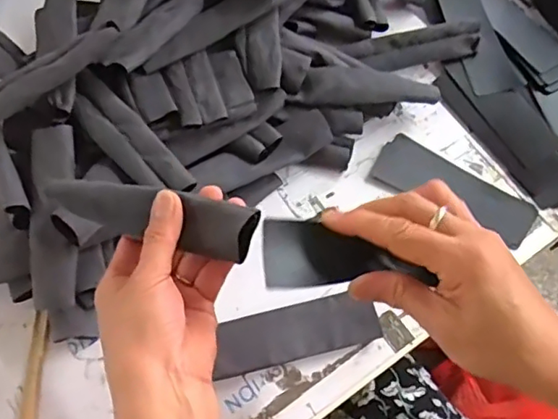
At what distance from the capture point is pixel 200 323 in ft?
1.162

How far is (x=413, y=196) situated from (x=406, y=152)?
0.785 feet

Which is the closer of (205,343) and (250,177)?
(205,343)

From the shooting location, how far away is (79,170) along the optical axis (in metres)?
0.483

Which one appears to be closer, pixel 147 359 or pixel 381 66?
pixel 147 359

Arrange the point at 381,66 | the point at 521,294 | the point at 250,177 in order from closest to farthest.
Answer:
the point at 521,294
the point at 250,177
the point at 381,66

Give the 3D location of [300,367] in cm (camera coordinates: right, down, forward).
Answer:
(1.8, 13.0, 47.4)

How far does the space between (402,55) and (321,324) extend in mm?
297

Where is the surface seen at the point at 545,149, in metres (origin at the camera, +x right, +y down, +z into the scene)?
(0.260, -0.058, 0.559)

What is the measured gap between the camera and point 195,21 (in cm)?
51.5

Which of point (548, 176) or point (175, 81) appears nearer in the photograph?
point (175, 81)

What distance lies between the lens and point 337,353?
1.563 ft

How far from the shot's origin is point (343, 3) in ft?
1.945

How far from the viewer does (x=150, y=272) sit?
13.33 inches

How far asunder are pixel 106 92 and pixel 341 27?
254 mm

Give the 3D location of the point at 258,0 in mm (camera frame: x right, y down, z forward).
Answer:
(-18, -187, 511)

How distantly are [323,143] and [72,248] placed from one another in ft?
0.786

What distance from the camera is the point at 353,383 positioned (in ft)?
1.535

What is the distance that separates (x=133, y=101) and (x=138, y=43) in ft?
0.160

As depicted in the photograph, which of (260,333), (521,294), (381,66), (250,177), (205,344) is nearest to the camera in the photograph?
(521,294)

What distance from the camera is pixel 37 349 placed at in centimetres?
46.5

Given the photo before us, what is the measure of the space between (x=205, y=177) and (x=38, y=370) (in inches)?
8.18

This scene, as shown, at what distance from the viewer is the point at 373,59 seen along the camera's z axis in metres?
0.591
